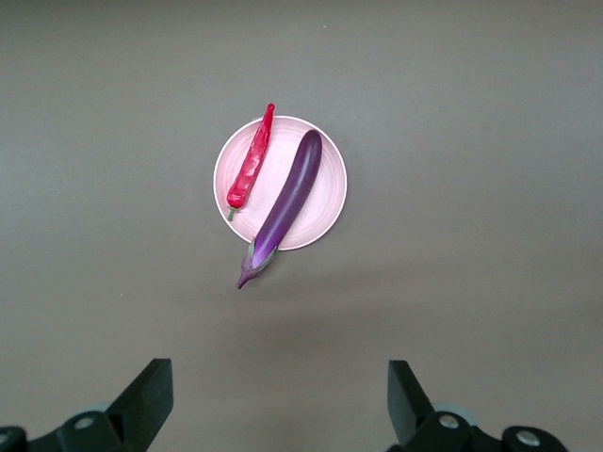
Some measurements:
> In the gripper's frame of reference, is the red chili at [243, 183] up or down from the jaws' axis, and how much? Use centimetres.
9.8 up
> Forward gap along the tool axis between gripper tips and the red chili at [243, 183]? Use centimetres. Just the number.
38.1
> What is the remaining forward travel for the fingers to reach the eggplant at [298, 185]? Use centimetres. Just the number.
36.4
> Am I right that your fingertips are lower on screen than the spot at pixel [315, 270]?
yes
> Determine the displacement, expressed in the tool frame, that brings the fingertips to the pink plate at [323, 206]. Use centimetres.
3.9 right, 6.3 up, 40.0 forward
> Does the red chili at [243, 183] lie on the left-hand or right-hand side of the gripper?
left
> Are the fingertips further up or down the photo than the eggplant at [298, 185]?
down
